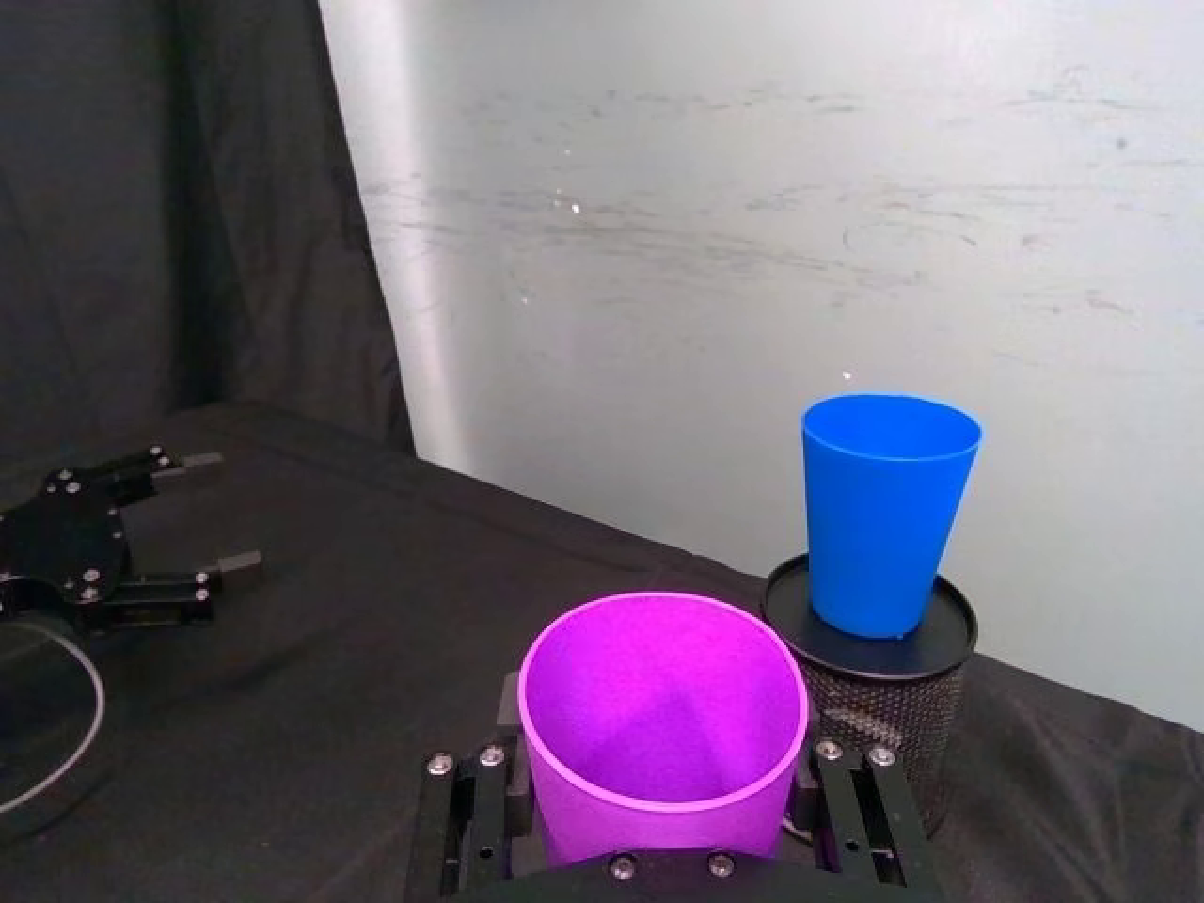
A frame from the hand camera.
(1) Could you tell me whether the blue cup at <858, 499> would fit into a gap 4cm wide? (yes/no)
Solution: No.
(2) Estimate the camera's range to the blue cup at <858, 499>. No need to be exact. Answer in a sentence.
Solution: The camera sees the blue cup at <858, 499> at a depth of 26cm.
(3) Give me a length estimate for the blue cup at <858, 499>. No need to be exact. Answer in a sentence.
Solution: The physical length of the blue cup at <858, 499> comes to roughly 9cm.
